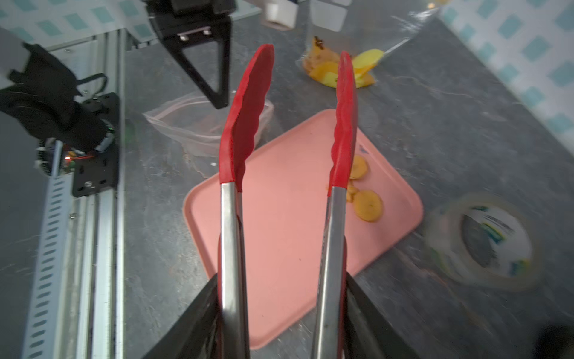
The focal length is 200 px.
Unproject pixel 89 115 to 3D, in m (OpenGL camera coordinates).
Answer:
(-0.313, 0.088, -0.326)

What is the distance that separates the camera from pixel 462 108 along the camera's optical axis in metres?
0.358

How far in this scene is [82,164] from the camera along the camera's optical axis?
0.346 metres

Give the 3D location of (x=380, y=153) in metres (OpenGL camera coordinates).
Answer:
(0.155, 0.030, -0.319)

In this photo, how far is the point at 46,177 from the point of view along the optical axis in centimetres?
34.8

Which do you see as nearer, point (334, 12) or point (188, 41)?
point (188, 41)

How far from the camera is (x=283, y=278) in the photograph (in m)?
0.270

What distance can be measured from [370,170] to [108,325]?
1.381ft

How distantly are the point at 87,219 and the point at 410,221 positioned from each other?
1.618 feet

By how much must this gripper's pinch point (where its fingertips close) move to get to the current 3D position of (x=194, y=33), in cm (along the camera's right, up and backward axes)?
(-7.9, 16.7, -8.3)

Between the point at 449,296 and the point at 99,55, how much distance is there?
0.776 m

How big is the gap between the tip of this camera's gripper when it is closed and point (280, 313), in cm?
19.6

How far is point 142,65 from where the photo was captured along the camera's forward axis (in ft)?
1.458

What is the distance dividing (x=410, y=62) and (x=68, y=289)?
2.218 ft

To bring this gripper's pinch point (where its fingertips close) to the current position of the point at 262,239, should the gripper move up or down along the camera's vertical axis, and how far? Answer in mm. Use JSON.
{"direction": "down", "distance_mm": 38}

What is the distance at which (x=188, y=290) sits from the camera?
0.897 feet

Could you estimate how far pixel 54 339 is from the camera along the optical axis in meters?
0.259

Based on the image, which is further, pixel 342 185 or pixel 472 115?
pixel 472 115

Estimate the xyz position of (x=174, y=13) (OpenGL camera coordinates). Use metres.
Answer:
(-0.088, 0.122, -0.164)

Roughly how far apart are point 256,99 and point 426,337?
31.8cm

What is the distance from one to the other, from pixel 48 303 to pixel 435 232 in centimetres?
53.2

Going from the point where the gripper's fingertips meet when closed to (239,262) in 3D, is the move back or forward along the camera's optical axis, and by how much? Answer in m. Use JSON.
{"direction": "back", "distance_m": 0.018}

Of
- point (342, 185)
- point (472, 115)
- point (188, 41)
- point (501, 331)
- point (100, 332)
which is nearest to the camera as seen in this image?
point (342, 185)

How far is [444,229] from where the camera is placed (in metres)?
0.250

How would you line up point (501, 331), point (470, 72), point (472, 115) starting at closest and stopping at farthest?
point (501, 331) → point (472, 115) → point (470, 72)

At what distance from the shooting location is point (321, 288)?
2.95 inches

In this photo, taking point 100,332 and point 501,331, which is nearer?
point 501,331
